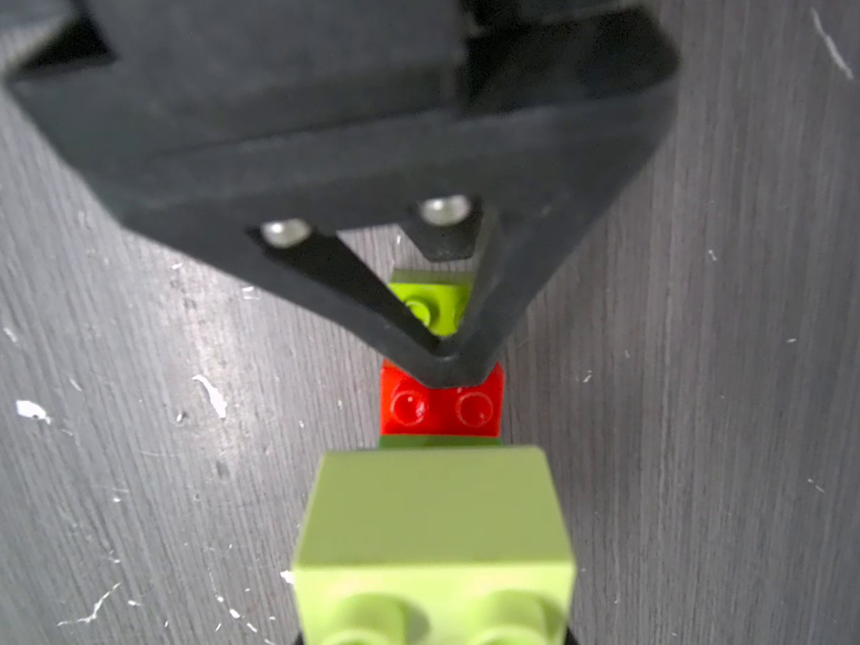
How would the gripper need to translate, in its own coordinates, for its tips to touch the yellow-green brick at (433, 555)? Report lengths in cm.
0.2 cm left; 3.8 cm up; 2.1 cm back
